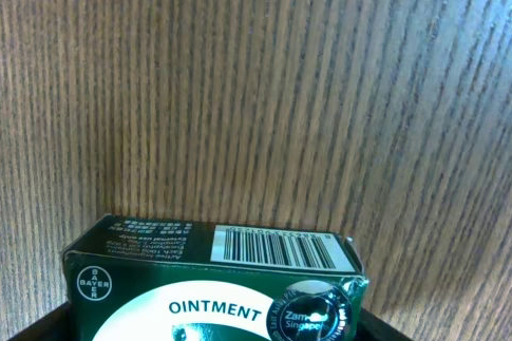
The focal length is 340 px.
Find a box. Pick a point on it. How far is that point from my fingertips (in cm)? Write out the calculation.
Where the fingertips would meet: pixel (217, 314), depth: about 9.5 cm
Box: pixel (208, 300), depth: about 7.1 cm
Ahead = object depth - fingertip depth = 7.1 - 9.5 = -2.4 cm
Right of the fingertips: about -0.2 cm
Down from the fingertips: about -1.2 cm
Total distance = sqrt(ahead^2 + right^2 + down^2) = sqrt((-2.4)^2 + (-0.2)^2 + (-1.2)^2) = 2.7 cm
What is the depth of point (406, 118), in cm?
8.3
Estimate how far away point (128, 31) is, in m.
0.084
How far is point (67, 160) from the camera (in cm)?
9.4
